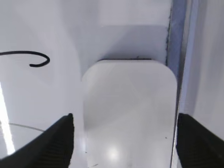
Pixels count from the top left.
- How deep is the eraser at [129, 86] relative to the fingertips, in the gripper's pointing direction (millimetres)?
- The eraser at [129, 86]: 12 mm.
